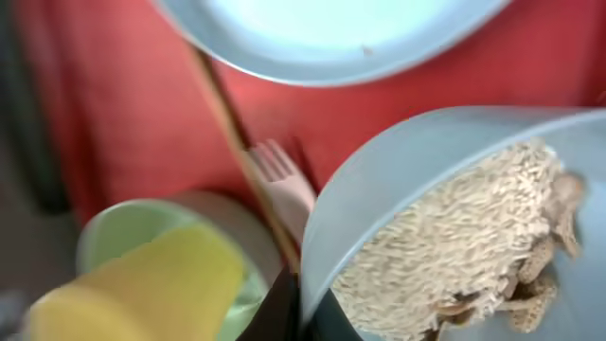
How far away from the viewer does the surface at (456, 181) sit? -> about 116 mm
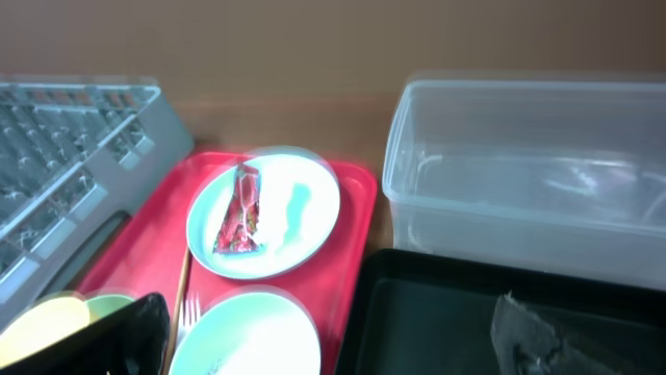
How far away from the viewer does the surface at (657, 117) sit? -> about 334 mm
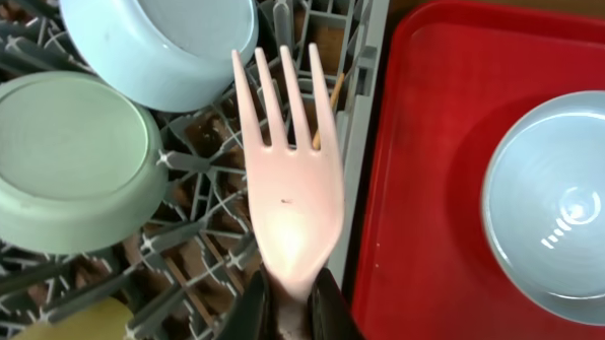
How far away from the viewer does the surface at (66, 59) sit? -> about 238 mm
